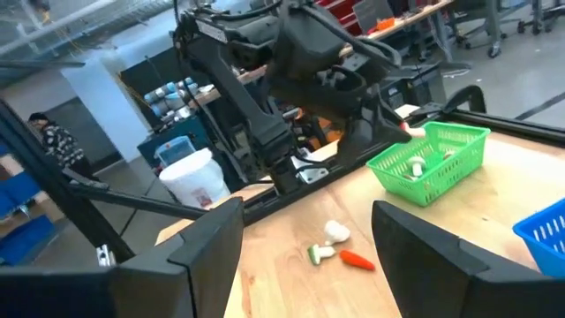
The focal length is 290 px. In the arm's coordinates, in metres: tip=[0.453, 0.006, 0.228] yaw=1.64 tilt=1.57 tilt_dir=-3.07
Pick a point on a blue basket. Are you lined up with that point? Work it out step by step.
Blue basket: at (540, 229)
Spot straight below the gripper: below the image
Gap right in the image ≈ 0.158 m
Gap up in the image ≈ 0.129 m
Image right, in the arm's axes = (cos(yaw), sin(yaw)) = (cos(1.64), sin(1.64)) = (-0.069, 0.998)
Image up, in the arm's axes = (-sin(yaw), cos(yaw)) = (-0.998, -0.069)
Move = gap right * image right + gap up * image up = 0.158 * (-0.069, 0.998) + 0.129 * (-0.998, -0.069) = (-0.140, 0.149) m
New position = tip + move = (0.453, 0.006) + (-0.140, 0.149) = (0.313, 0.155) m
Distance to move = sqrt((-0.140)^2 + 0.149^2) = 0.204 m
Lined up (within 0.02 m)? 0.204 >= 0.02, so no
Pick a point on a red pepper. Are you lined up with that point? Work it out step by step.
Red pepper: at (350, 257)
Spot straight below the gripper: below the image
Gap right in the image ≈ -0.023 m
Gap up in the image ≈ 0.216 m
Image right, in the arm's axes = (cos(yaw), sin(yaw)) = (cos(1.64), sin(1.64)) = (-0.069, 0.998)
Image up, in the arm's axes = (-sin(yaw), cos(yaw)) = (-0.998, -0.069)
Move = gap right * image right + gap up * image up = -0.023 * (-0.069, 0.998) + 0.216 * (-0.998, -0.069) = (-0.214, -0.038) m
New position = tip + move = (0.453, 0.006) + (-0.214, -0.038) = (0.239, -0.032) m
Distance to move = sqrt((-0.214)^2 + (-0.038)^2) = 0.217 m
Lined up (within 0.02 m)? 0.217 >= 0.02, so no
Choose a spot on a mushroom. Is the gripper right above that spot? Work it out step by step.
Mushroom: at (319, 252)
Spot straight below the gripper: below the image
Gap right in the image ≈ -0.061 m
Gap up in the image ≈ 0.242 m
Image right, in the arm's axes = (cos(yaw), sin(yaw)) = (cos(1.64), sin(1.64)) = (-0.069, 0.998)
Image up, in the arm's axes = (-sin(yaw), cos(yaw)) = (-0.998, -0.069)
Move = gap right * image right + gap up * image up = -0.061 * (-0.069, 0.998) + 0.242 * (-0.998, -0.069) = (-0.237, -0.078) m
New position = tip + move = (0.453, 0.006) + (-0.237, -0.078) = (0.216, -0.072) m
Distance to move = sqrt((-0.237)^2 + (-0.078)^2) = 0.250 m
Lined up (within 0.02 m)? 0.250 >= 0.02, so no
